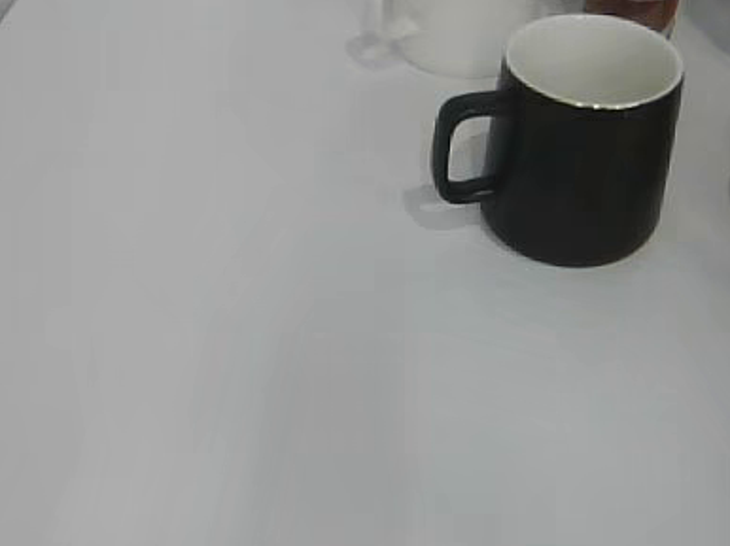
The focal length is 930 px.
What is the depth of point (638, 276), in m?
0.444
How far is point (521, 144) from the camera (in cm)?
41.3
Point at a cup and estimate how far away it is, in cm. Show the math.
Pixel: (583, 195)
Edges: (530, 255), (578, 16)
Apparent size = sqrt((578 - 530)**2 + (255 - 16)**2) = 244 px
Real size ~ 11.2 cm
Depth = focal length * real size / apparent size = 930 * 11.2 / 244 = 42.7 cm
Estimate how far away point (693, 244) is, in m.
0.462
